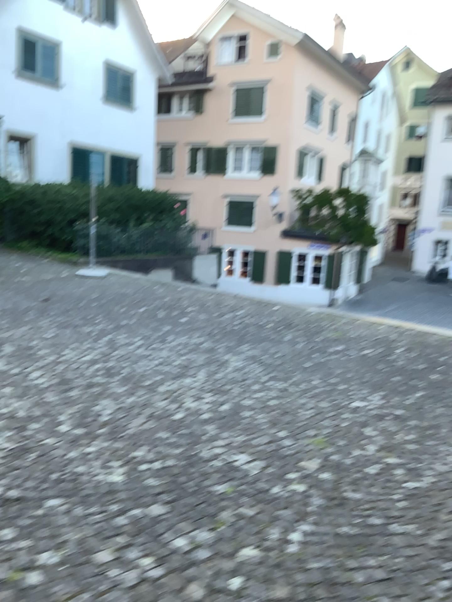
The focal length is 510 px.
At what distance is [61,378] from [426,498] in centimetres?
279

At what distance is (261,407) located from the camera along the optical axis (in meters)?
3.93

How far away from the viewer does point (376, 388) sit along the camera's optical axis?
4836 mm

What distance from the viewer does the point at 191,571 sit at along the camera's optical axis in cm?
192

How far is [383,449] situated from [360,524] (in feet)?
3.47

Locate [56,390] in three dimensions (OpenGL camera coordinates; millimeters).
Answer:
(-1264, -720, -3799)

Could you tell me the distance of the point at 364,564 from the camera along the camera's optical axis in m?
2.08

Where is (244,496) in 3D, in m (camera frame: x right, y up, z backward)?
(0.10, -1.00, -2.52)

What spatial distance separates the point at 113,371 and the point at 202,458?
175 centimetres

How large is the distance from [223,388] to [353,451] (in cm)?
137

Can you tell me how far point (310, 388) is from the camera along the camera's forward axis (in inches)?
180

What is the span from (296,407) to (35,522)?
7.65 feet

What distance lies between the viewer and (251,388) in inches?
173

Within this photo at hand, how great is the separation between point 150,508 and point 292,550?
656mm

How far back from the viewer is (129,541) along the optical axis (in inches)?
81.1

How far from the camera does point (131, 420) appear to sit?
11.0 feet

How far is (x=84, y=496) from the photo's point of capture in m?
2.36

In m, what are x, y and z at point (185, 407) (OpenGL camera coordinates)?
(-0.29, -0.83, -3.74)
